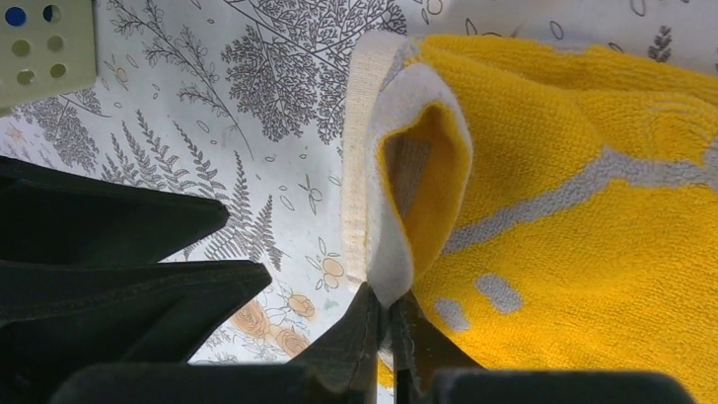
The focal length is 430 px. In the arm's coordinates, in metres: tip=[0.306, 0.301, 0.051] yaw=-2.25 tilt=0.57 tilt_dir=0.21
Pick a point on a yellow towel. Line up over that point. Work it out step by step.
Yellow towel: at (572, 194)
Spot straight below the gripper: (437, 229)
Offset right in the image ≈ 0.052 m
Offset up in the image ≈ 0.038 m
Image right, in the arm's axes = (cos(yaw), sin(yaw)) = (cos(-2.25), sin(-2.25)) = (-0.628, -0.778)
Image up, in the arm's axes = (-sin(yaw), cos(yaw)) = (0.778, -0.628)
Move = offset right × image right + offset up × image up = 0.052 × (-0.628, -0.778) + 0.038 × (0.778, -0.628) = (-0.003, -0.064) m
Goal = tip + move = (0.306, 0.301) + (-0.003, -0.064) = (0.303, 0.237) m
Length of the move = √((-0.003)² + (-0.064)²) = 0.064 m
Lined up already (within 0.02 m)? 0.064 ≥ 0.02, so no
